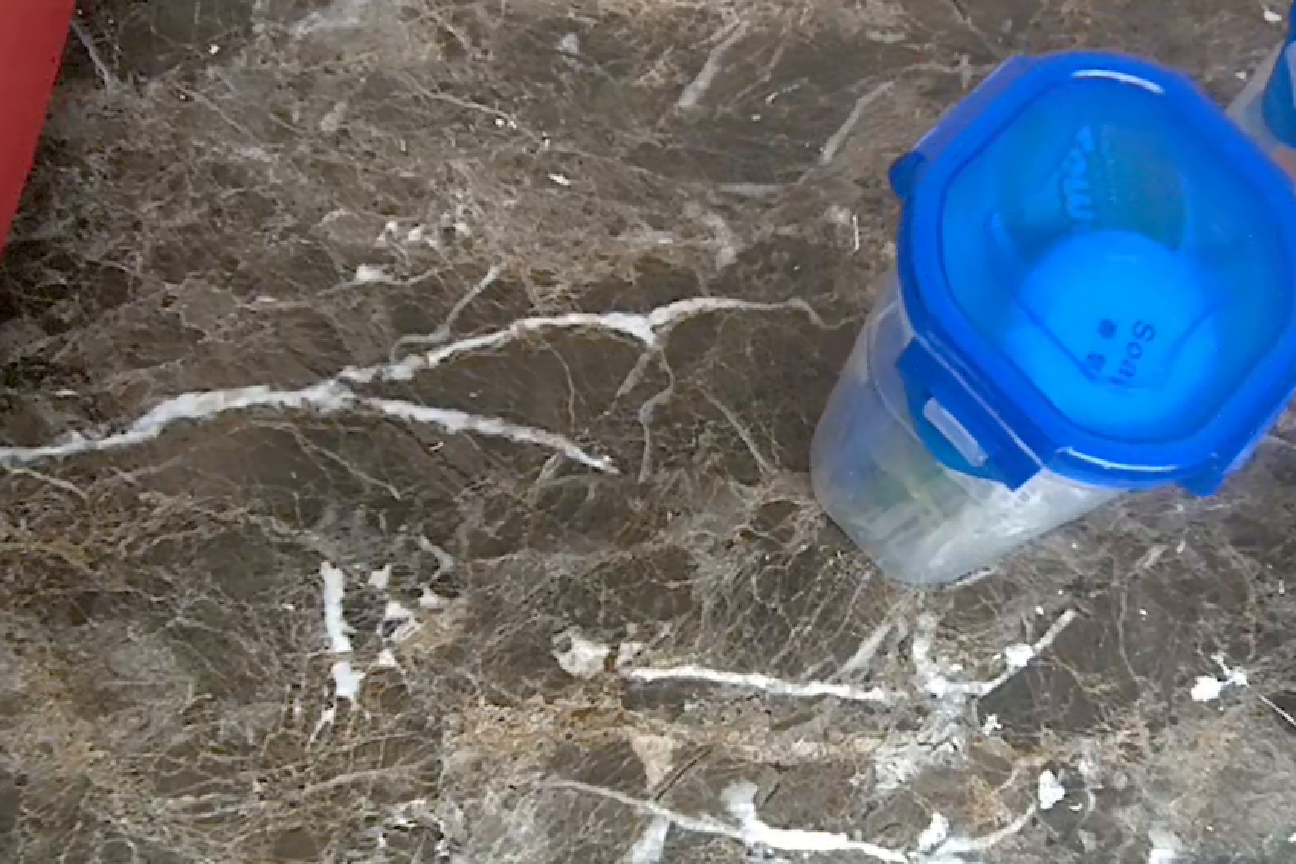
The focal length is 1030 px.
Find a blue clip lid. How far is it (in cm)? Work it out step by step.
Pixel: (1105, 243)
Opposite edges: (1105, 55), (1105, 484)
Apparent span = 484 − 55 = 429 px
Real span ≈ 8.4 cm
Depth = focal length × real span / apparent span = 1030 × 8.4 / 429 = 20.2 cm
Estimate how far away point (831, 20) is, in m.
0.38
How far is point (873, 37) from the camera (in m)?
0.38
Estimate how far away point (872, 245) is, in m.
0.36
